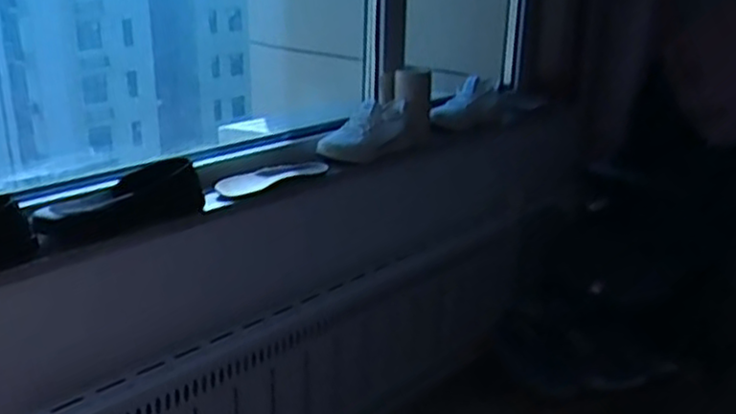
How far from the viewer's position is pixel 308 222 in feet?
4.753

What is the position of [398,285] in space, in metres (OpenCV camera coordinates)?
(0.066, 0.170, 1.600)

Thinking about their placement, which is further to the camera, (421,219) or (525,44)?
(525,44)

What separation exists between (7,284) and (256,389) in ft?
1.669

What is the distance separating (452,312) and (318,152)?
447mm

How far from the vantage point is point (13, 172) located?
1.171m

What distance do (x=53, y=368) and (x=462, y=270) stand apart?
0.848 metres

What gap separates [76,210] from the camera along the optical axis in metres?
1.112

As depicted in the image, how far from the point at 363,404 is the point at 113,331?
2.019 ft

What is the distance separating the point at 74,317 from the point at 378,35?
986 mm

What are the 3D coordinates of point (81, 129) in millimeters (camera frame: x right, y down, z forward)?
(-490, -132, 1261)

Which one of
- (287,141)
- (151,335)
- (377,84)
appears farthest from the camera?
(377,84)

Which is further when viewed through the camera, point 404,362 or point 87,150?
point 404,362

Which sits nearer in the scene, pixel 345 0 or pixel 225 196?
pixel 225 196

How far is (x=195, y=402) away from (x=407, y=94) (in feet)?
2.790

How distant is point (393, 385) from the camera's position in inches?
61.21

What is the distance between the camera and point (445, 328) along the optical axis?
1.574 meters

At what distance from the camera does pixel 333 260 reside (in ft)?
4.785

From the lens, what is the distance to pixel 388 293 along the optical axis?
1.585 metres

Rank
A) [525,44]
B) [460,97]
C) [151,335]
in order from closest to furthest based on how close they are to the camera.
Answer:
1. [151,335]
2. [460,97]
3. [525,44]

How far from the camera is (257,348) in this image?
53.53 inches

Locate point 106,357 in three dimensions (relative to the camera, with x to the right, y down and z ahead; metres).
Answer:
(-0.391, 0.226, 1.102)

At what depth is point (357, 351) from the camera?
1553 millimetres
